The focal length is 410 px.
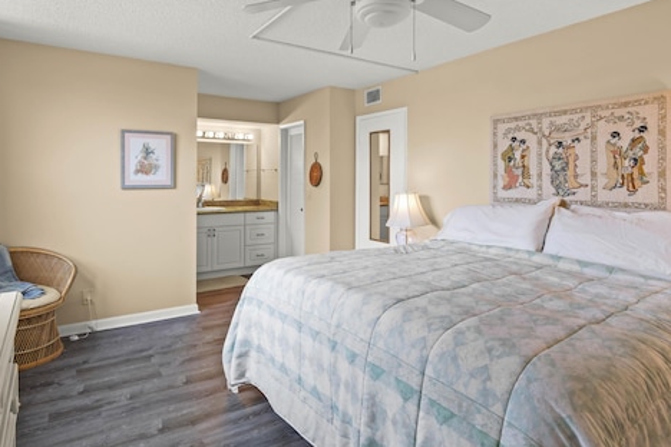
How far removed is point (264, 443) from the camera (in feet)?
7.30

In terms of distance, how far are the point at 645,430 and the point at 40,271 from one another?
13.2ft

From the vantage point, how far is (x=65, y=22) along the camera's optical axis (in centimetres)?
283

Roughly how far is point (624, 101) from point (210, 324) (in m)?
3.73

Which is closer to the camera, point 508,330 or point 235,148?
point 508,330

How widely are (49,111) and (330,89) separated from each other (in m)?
2.83

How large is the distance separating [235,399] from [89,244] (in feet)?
6.82

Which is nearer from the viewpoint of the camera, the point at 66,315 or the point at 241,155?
the point at 66,315

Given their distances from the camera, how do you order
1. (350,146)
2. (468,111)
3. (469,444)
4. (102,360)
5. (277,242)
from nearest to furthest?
1. (469,444)
2. (102,360)
3. (468,111)
4. (350,146)
5. (277,242)

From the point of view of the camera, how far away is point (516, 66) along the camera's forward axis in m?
3.29

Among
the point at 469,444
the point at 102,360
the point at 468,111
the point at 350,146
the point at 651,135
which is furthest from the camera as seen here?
the point at 350,146

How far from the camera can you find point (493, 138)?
11.4 ft

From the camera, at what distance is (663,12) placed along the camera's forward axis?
8.18 feet

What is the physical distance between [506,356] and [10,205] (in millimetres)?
3802

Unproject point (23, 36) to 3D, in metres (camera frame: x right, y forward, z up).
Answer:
(-2.46, 3.12, 1.48)

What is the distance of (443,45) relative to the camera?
3333 millimetres

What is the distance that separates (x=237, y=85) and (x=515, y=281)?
381 cm

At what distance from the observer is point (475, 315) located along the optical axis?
164 cm

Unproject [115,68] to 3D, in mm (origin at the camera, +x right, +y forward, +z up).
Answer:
(-2005, 3633, 1420)

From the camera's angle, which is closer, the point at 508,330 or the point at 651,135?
the point at 508,330

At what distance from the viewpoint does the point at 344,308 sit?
1901 millimetres

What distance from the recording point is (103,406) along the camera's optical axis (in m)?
2.53

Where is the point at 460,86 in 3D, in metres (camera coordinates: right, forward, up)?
(1.15, 3.75, 1.27)
